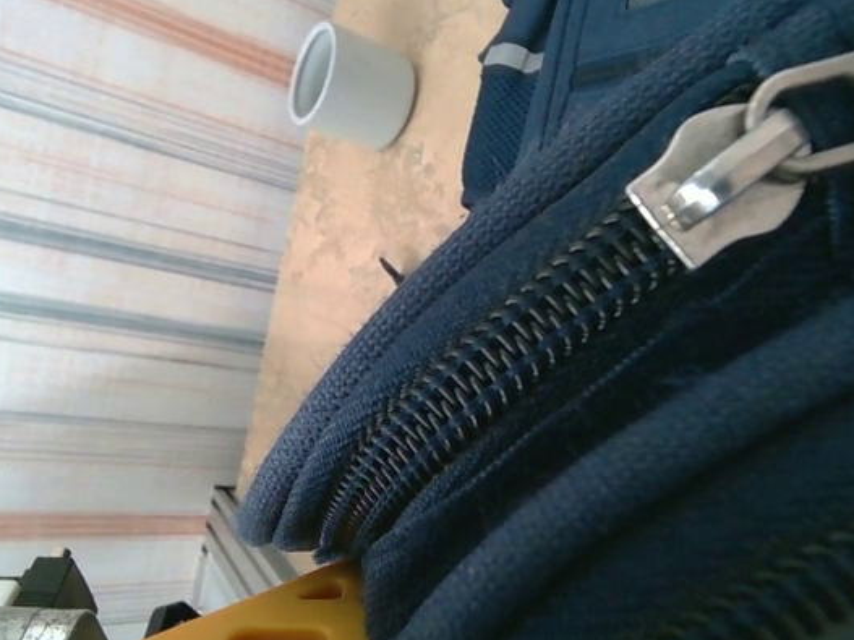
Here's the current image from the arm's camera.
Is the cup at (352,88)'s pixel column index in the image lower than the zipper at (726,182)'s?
yes
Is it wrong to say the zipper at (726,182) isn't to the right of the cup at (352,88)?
yes
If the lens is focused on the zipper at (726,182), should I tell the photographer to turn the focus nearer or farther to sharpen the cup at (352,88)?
farther
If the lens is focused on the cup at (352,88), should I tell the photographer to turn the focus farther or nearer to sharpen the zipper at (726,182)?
nearer
